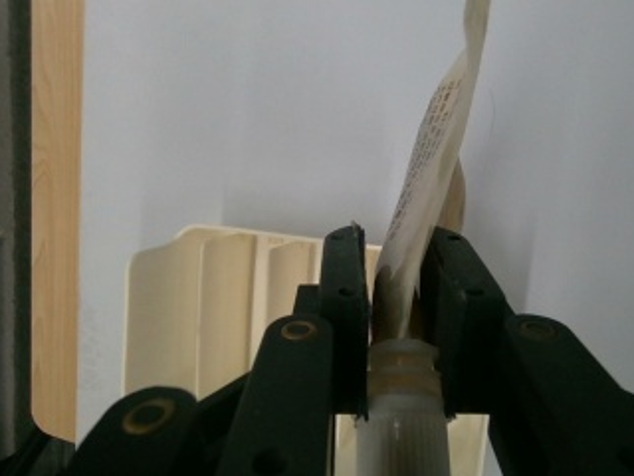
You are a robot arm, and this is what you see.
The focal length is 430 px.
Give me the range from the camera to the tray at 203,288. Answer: ~0.323 metres
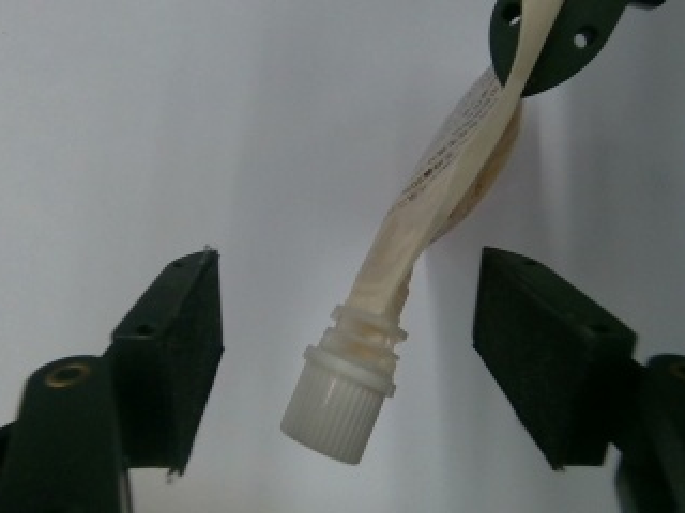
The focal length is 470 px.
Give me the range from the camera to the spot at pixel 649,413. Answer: ~0.072 metres
